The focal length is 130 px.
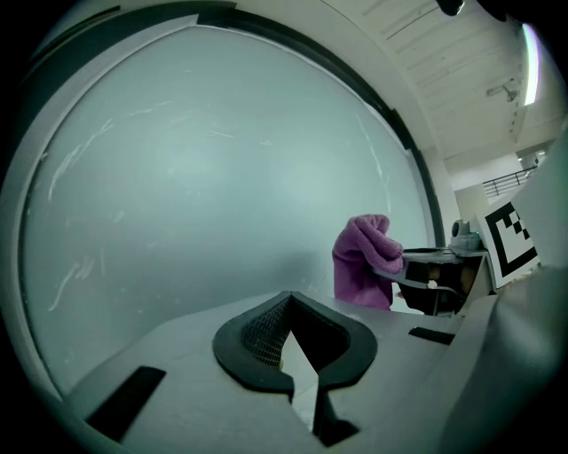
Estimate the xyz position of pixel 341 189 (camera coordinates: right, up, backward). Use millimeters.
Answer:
(105, 72, -242)

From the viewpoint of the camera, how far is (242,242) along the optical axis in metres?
0.14

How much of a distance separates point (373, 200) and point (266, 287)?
0.32 m

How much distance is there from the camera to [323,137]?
0.821ft

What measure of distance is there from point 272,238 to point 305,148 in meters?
0.17

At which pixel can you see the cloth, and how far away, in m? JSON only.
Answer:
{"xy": [362, 262], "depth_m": 0.136}

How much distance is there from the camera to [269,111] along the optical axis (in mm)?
195

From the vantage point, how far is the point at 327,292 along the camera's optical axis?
0.18 metres

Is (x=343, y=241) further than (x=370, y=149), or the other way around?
(x=370, y=149)

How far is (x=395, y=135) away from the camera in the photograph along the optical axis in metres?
0.69

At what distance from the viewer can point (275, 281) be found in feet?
0.50

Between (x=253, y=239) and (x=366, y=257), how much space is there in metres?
0.12

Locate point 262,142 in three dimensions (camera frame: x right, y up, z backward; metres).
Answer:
(-0.036, 0.124, -0.176)

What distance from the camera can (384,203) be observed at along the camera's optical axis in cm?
34.1

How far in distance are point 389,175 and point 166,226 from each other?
62.8 cm

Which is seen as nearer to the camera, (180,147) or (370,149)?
(180,147)

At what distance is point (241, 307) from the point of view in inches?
5.13

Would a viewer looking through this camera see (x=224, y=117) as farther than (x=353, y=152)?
No
